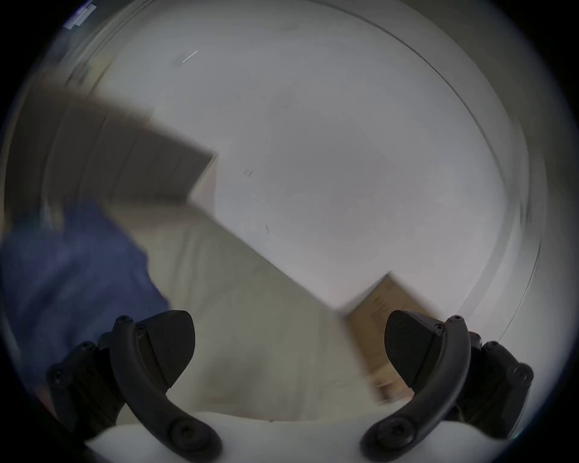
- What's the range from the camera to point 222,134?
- 100.1 centimetres
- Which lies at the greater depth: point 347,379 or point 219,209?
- point 219,209
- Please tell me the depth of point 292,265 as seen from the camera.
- 115.5 centimetres
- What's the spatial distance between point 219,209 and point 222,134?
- 52.8 centimetres
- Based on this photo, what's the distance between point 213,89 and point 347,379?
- 198.4 centimetres
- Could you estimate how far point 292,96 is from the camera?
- 95.5 centimetres
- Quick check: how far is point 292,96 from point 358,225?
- 102.2 centimetres
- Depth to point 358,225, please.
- 110.9 centimetres
